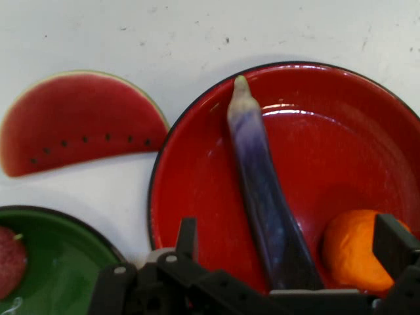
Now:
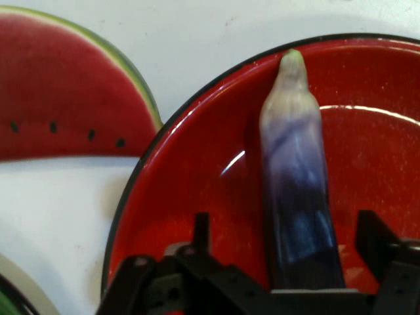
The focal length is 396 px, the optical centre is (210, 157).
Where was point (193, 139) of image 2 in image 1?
[190, 133]
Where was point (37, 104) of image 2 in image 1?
[97, 124]
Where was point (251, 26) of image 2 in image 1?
[217, 66]
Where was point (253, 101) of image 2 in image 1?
[222, 108]
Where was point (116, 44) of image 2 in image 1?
[137, 87]
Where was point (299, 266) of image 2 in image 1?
[259, 193]
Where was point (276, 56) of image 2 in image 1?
[231, 79]
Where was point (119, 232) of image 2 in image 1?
[154, 187]
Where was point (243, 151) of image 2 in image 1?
[221, 138]
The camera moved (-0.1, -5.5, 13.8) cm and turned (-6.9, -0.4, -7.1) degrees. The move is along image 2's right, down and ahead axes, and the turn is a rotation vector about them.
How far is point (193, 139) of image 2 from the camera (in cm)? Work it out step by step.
Same point in image 1: (190, 133)
Lens distortion: small
Without the rotation = (190, 133) rotated by (6.9, 0.4, 7.1) degrees = (199, 83)
Disparity in y = 83 - 139 = -56 px
Pixels from centre = 83 - 157 = -74 px
Depth = (focal length · move down - pixels from centre · move ahead) / disparity = (396 · (-5.5) - (-74) · 13.8) / (-56) = (-2178 - (-1021.2)) / (-56) = -1156.8 / (-56) = 20.7 cm
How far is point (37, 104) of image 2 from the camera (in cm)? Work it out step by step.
Same point in image 1: (97, 124)
Lens distortion: small
Without the rotation = (97, 124) rotated by (6.9, 0.4, 7.1) degrees = (106, 62)
Disparity in x = 106 - 37 = 69 px
Pixels from centre = 106 - 210 = -104 px
Depth = (focal length · move right - pixels from centre · move ahead) / disparity = (396 · (-0.1) - (-104) · 13.8) / 69 = (-39.6 - (-1435.2)) / 69 = 1395.6 / 69 = 20.2 cm
